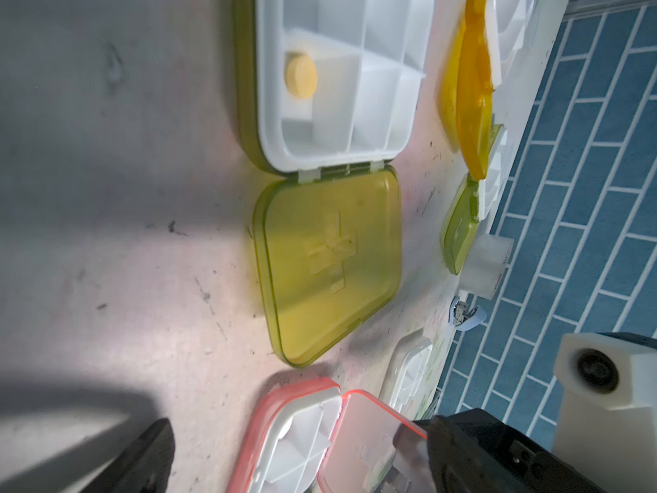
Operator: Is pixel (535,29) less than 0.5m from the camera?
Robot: yes
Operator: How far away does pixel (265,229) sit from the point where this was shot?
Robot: 9cm
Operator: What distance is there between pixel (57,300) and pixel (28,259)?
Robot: 1cm
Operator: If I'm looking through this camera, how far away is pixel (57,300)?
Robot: 6cm
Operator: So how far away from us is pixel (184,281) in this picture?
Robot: 8cm
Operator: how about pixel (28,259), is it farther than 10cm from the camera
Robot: no
